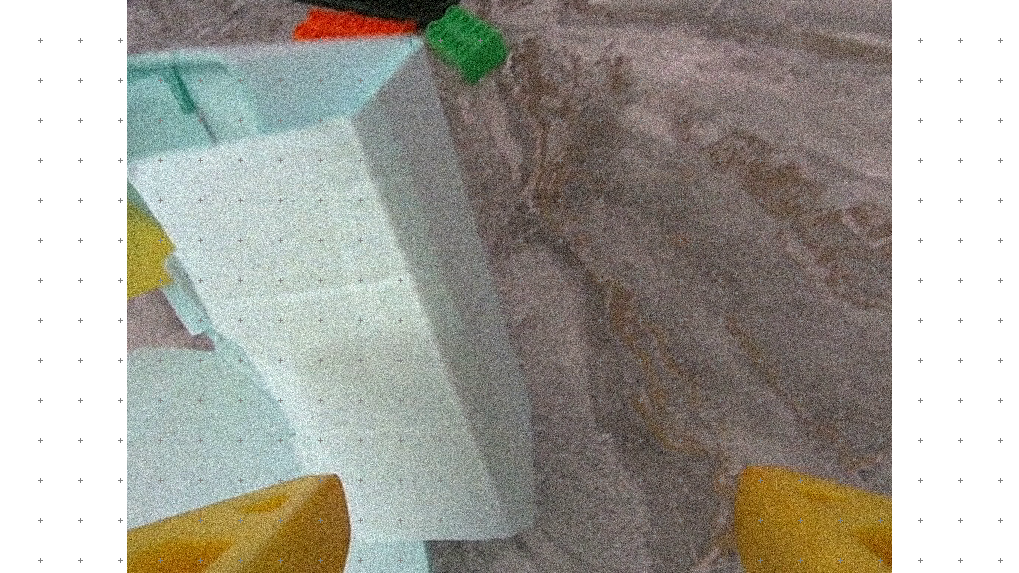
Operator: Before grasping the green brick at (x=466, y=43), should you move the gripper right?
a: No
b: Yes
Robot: a
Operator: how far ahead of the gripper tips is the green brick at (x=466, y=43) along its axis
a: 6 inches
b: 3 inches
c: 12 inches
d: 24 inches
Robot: c
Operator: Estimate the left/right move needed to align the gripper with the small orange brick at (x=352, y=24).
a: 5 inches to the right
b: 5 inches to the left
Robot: b
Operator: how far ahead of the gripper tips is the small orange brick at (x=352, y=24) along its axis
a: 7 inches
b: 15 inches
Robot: b
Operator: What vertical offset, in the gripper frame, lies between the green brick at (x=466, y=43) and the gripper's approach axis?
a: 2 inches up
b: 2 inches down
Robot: a
